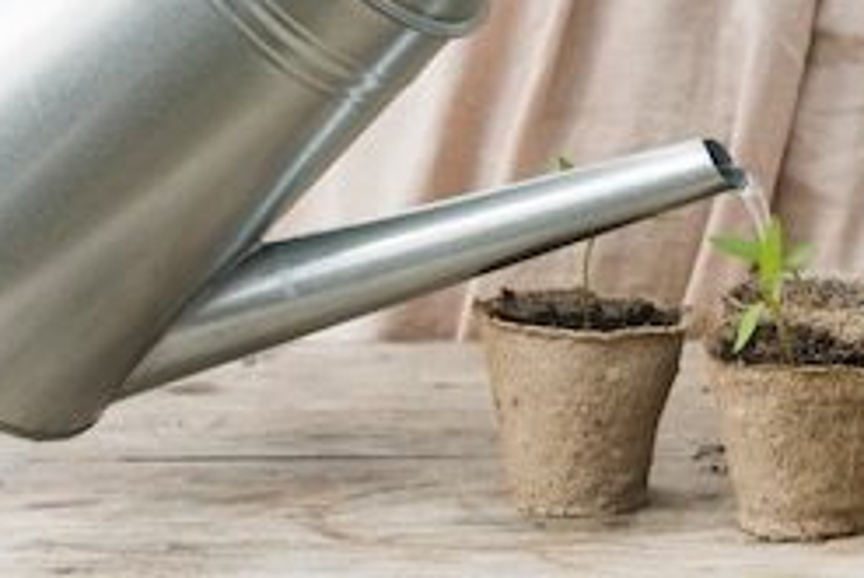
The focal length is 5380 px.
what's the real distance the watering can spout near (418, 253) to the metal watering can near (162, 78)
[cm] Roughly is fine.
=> about 13 cm
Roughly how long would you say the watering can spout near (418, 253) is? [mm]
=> about 213 mm
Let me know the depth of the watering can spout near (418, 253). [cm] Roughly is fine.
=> about 182 cm
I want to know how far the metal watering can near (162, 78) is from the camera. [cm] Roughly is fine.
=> about 174 cm
